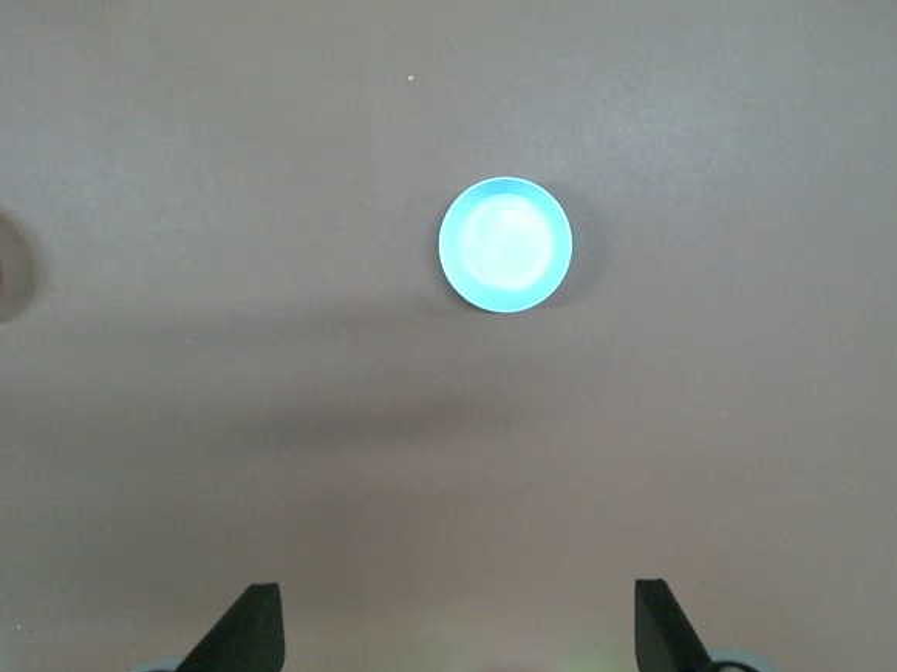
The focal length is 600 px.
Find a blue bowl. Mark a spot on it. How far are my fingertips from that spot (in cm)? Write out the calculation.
Where the fingertips would meet: at (459, 590), depth ≈ 16.4 cm
Blue bowl: at (506, 243), depth ≈ 57.4 cm
Ahead = object depth - fingertip depth = 57.4 - 16.4 = 41.0 cm
Right of the fingertips ≈ 1.8 cm
Down from the fingertips ≈ -18.4 cm
Total distance = sqrt(ahead^2 + right^2 + down^2) = sqrt(41.0^2 + 1.8^2 + (-18.4)^2) = 45.0 cm
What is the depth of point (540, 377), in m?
0.612
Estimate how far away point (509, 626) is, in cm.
69.2
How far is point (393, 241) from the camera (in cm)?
58.3
